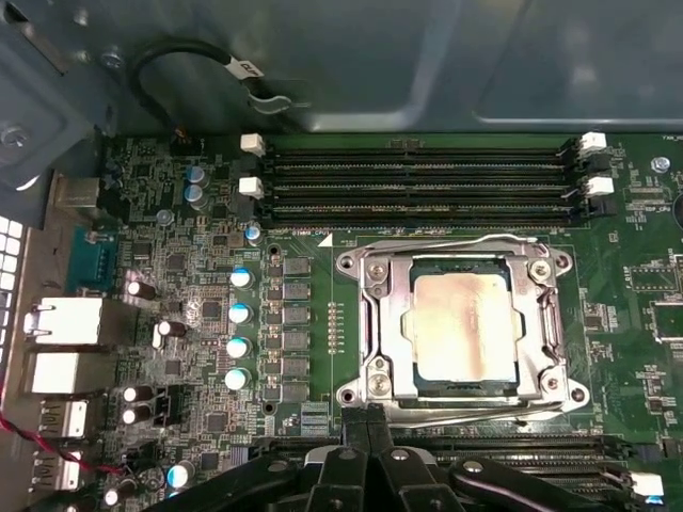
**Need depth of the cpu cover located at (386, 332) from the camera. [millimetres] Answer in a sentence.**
In this image, the depth of the cpu cover located at (386, 332) is roughly 173 millimeters.

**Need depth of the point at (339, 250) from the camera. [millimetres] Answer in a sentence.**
In this image, the depth of the point at (339, 250) is roughly 186 millimeters.

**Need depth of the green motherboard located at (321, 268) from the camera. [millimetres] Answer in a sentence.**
In this image, the depth of the green motherboard located at (321, 268) is roughly 184 millimeters.

